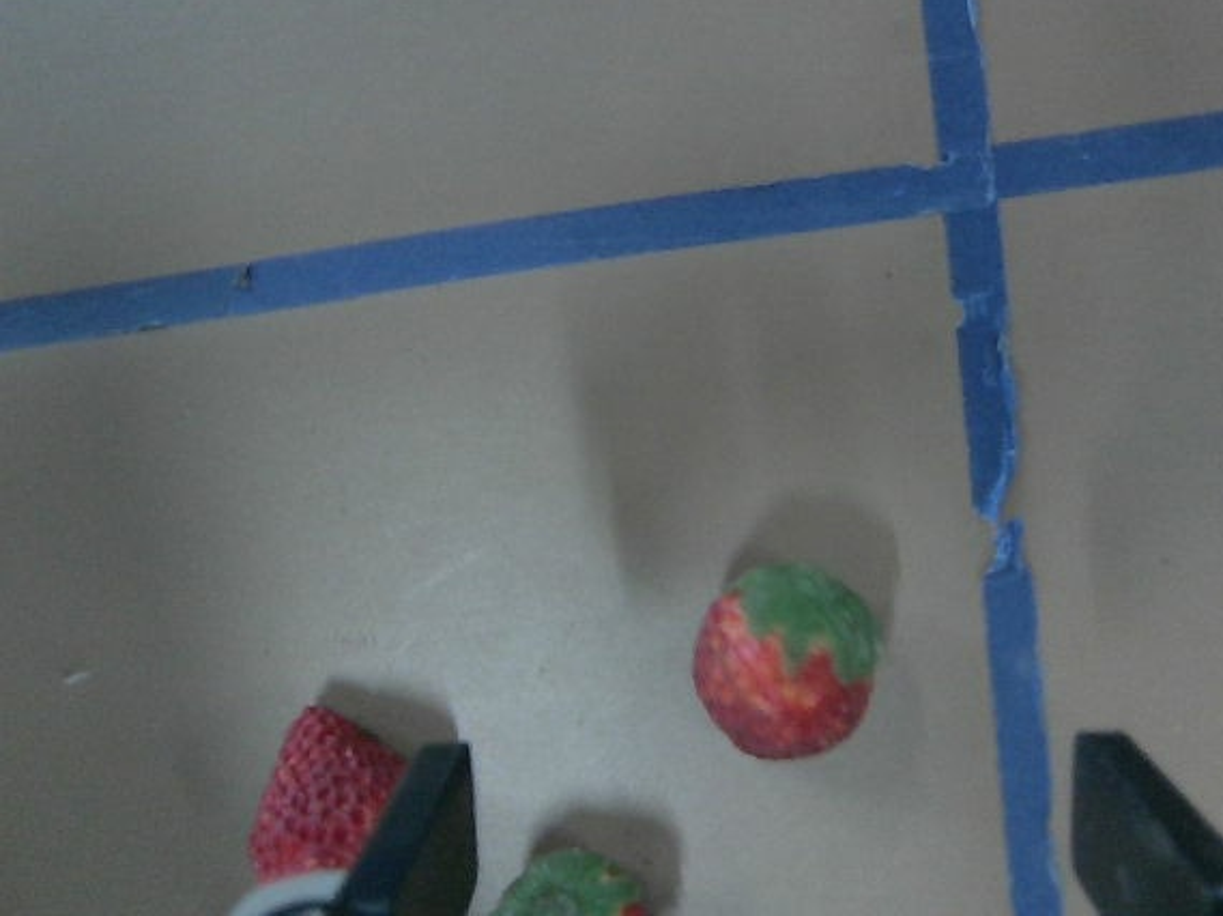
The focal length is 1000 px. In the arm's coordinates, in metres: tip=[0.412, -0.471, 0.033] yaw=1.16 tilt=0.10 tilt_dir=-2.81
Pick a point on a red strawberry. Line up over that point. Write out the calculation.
Red strawberry: at (785, 656)
Going straight down, the gripper lands at: (767, 731)
Gap right in the image ≈ 0.003 m
Gap up in the image ≈ 0.012 m
Image right, in the arm's axes = (cos(yaw), sin(yaw)) = (cos(1.16), sin(1.16)) = (0.399, 0.917)
Image up, in the arm's axes = (-sin(yaw), cos(yaw)) = (-0.917, 0.399)
Move = gap right * image right + gap up * image up = 0.003 * (0.399, 0.917) + 0.012 * (-0.917, 0.399) = (-0.010, 0.008) m
New position = tip + move = (0.412, -0.471) + (-0.010, 0.008) = (0.402, -0.463) m
Distance to move = sqrt((-0.010)^2 + 0.008^2) = 0.013 m
Lined up before the move (within 0.02 m)? 0.013 < 0.02, so yes
